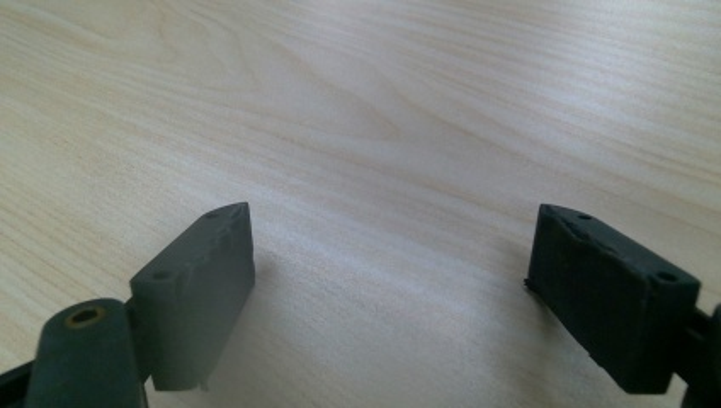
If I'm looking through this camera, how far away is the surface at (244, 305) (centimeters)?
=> 9.4 cm
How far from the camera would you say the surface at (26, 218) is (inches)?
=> 4.4 in
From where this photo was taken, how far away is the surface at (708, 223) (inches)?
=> 4.4 in
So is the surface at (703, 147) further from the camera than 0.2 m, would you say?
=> No
